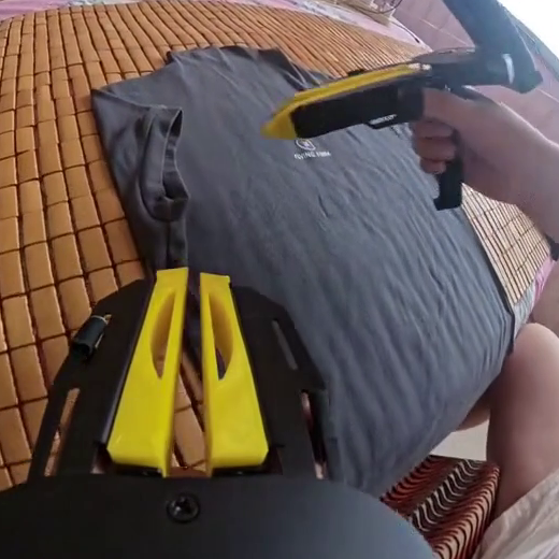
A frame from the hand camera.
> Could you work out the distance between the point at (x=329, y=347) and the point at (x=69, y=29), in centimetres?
It's about 69.0 cm.
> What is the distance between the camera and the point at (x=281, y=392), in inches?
Estimated at 3.1 in.
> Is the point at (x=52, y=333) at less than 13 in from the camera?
Yep.
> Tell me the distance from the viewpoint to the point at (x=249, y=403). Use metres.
I'd say 0.073 m.
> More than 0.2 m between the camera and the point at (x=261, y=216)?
Yep.
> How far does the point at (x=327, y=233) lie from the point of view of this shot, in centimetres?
It's 35.2 cm away.
